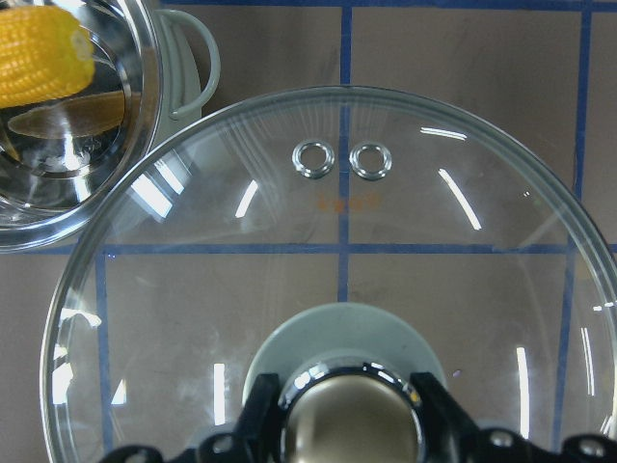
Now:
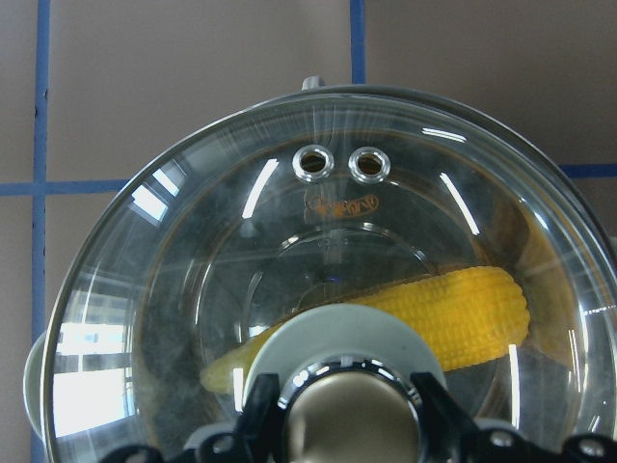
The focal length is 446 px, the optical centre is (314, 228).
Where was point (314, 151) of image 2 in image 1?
moved
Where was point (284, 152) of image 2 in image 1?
moved
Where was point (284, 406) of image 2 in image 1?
moved
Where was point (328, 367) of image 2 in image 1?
moved
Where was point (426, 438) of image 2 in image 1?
on the gripper
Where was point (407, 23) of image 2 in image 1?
out of view
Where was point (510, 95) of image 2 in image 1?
out of view
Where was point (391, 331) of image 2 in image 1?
moved
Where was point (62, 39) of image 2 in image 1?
out of view
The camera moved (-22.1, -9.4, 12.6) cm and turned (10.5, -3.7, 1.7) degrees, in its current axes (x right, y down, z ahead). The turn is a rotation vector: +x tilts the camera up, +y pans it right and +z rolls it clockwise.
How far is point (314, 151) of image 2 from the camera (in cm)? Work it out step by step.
Same point in image 1: it moved, so can't triangulate
Estimated depth ≈ 20.8 cm
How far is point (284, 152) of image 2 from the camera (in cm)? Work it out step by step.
Same point in image 1: it moved, so can't triangulate
Estimated depth ≈ 20.7 cm
